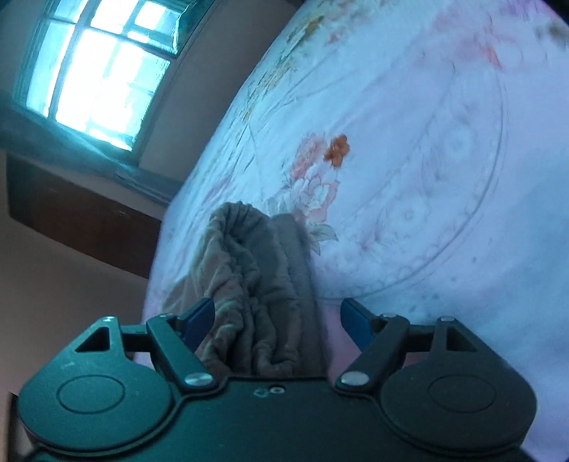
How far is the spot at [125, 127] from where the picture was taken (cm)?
158.1 cm
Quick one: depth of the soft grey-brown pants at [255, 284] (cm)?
15.4 cm
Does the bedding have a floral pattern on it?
Yes, it does.
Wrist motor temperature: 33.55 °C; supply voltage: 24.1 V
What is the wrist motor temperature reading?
33.55 °C
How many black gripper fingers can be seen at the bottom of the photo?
There are two black gripper fingers.
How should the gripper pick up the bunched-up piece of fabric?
Pinch a raised fold and lift gently.
